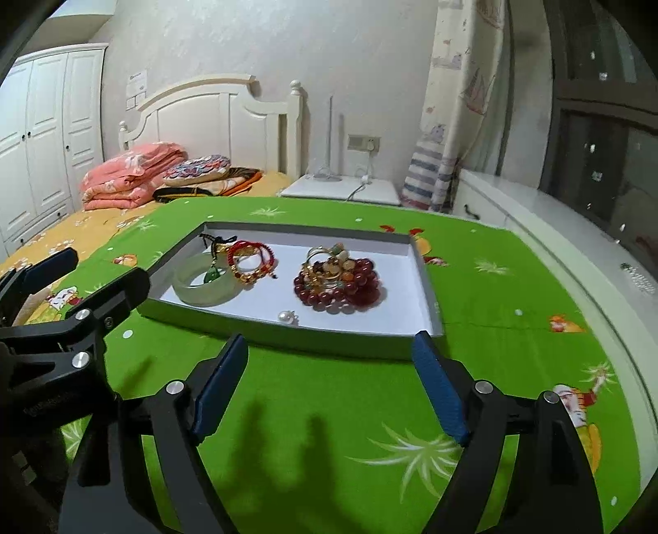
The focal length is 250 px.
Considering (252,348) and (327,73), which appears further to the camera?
(327,73)

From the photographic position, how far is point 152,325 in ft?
0.676

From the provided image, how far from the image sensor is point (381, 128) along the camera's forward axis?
1.217m

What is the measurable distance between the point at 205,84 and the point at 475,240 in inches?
65.71

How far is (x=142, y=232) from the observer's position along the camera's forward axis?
1.246 ft

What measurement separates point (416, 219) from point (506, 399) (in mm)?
420

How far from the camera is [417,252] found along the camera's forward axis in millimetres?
282

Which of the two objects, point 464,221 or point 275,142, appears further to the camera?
point 275,142

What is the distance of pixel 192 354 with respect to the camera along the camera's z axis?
0.185 m

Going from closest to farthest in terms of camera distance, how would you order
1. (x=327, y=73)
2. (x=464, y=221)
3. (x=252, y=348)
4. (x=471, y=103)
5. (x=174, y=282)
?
1. (x=252, y=348)
2. (x=174, y=282)
3. (x=464, y=221)
4. (x=471, y=103)
5. (x=327, y=73)

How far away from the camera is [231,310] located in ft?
0.758

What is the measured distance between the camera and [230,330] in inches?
7.67

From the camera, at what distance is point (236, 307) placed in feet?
0.770

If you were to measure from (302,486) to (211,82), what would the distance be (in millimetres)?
1769

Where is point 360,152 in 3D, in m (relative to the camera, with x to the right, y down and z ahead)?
(0.166, -0.670, 1.310)

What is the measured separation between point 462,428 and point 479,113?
97.5 cm

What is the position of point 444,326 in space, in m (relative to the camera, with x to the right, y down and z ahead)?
(0.110, 0.053, 0.224)
